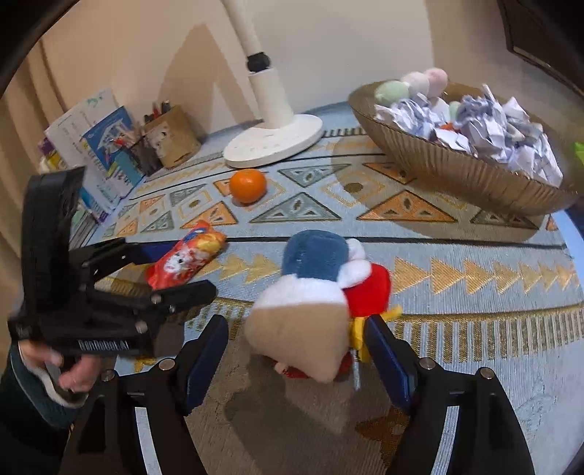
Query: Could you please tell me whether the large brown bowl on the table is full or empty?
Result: It is full.
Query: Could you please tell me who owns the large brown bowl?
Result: I can't tell from the photo.
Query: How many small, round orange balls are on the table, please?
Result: One.
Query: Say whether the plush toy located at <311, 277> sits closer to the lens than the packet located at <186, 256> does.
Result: yes
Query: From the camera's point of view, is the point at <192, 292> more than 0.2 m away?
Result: no
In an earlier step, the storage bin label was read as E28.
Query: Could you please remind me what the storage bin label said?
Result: E28.
